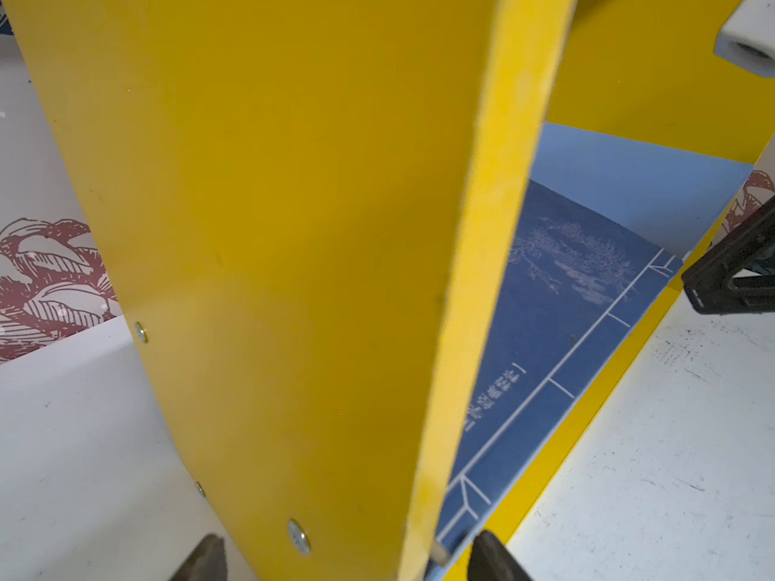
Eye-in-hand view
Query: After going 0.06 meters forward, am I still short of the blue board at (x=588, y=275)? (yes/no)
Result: Yes.
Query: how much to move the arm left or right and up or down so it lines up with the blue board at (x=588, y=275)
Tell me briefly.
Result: 0.111 meters right and 0.024 meters up, roughly.
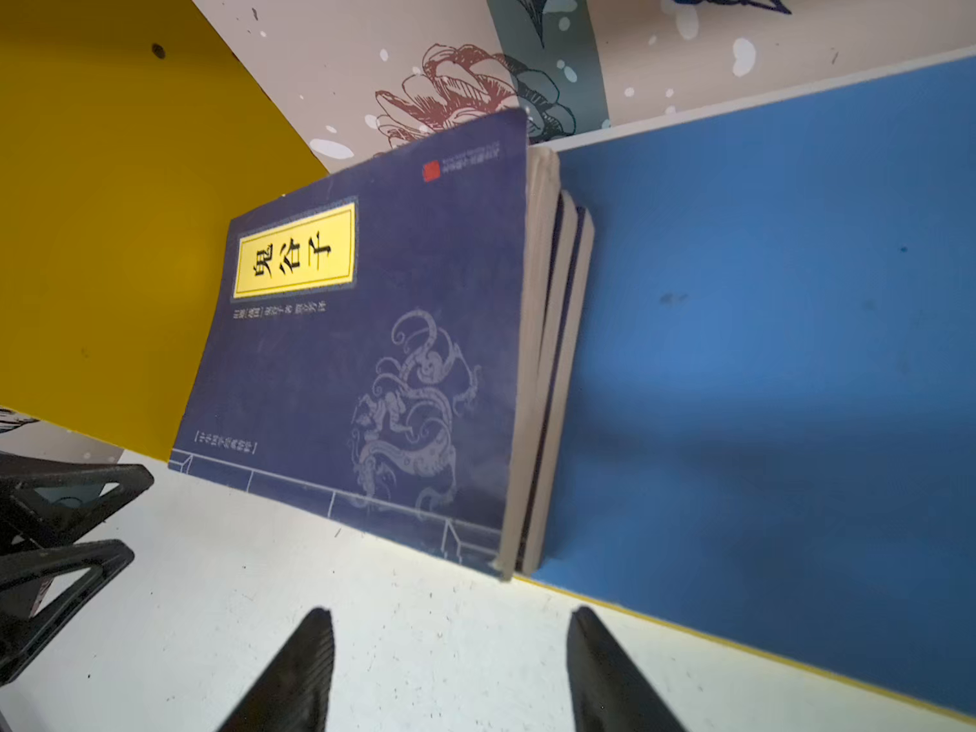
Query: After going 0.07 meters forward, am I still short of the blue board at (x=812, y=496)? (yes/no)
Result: No.
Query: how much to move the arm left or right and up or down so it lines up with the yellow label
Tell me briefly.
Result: 0.067 meters left and 0.045 meters up, roughly.
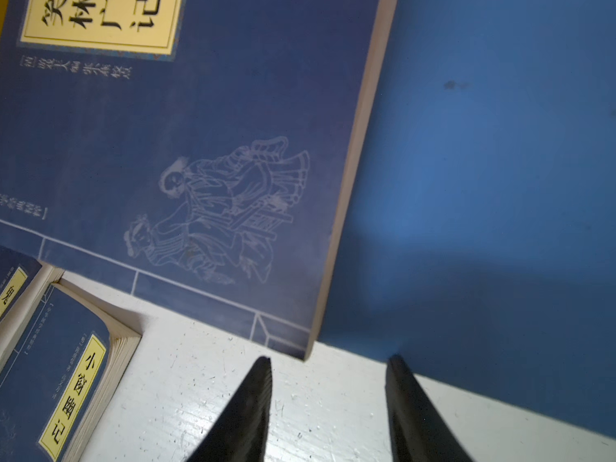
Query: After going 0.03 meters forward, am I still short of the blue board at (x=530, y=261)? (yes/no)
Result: No.
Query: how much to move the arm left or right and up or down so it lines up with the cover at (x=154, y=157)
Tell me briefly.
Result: 0.064 meters left and 0.058 meters up, roughly.
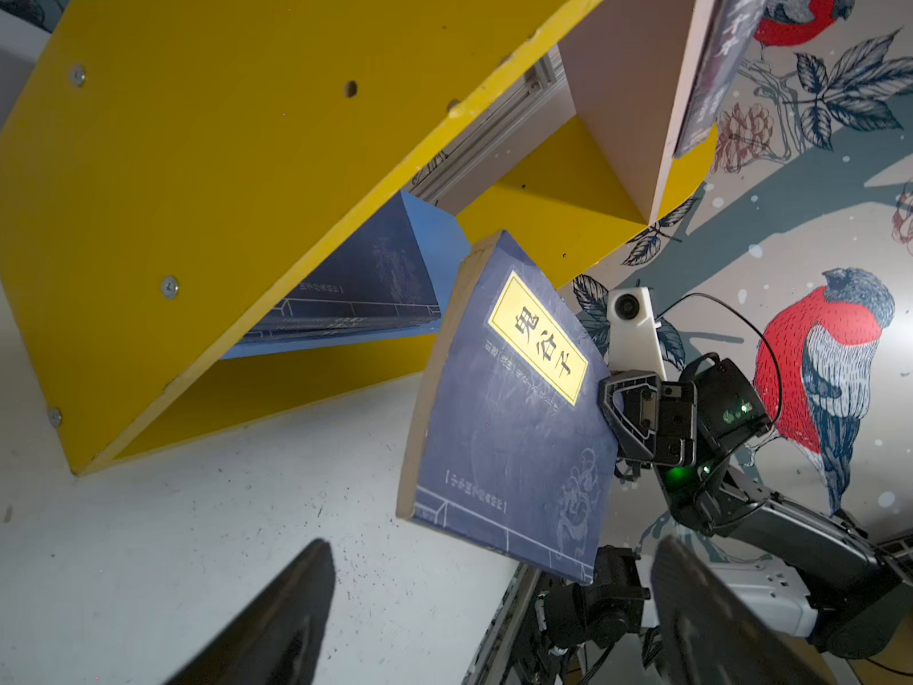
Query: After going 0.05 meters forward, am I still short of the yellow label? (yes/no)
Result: Yes.
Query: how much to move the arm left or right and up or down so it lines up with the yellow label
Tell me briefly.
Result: 0.018 meters right and 0.006 meters up, roughly.
